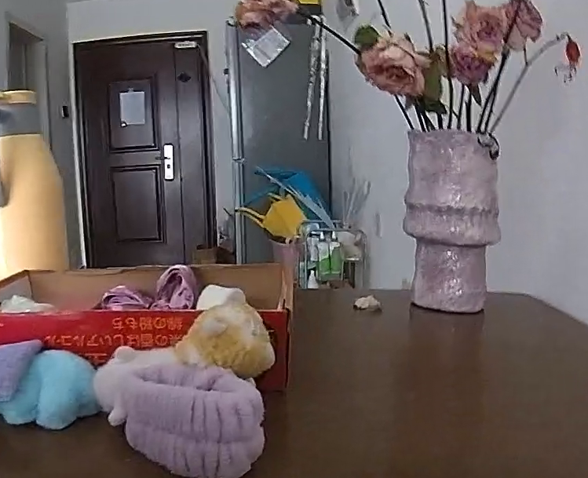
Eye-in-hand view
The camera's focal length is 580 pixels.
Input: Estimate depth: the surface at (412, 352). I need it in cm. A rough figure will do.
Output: The camera is 60 cm from the surface at (412, 352).
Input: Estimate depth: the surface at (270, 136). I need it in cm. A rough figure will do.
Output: The camera is 335 cm from the surface at (270, 136).
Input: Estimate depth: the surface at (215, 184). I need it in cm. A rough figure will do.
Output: The camera is 498 cm from the surface at (215, 184).
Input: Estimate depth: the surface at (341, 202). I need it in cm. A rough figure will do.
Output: The camera is 302 cm from the surface at (341, 202).
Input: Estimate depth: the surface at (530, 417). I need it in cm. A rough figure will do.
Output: The camera is 44 cm from the surface at (530, 417).
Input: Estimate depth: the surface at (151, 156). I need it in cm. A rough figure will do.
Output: The camera is 493 cm from the surface at (151, 156).
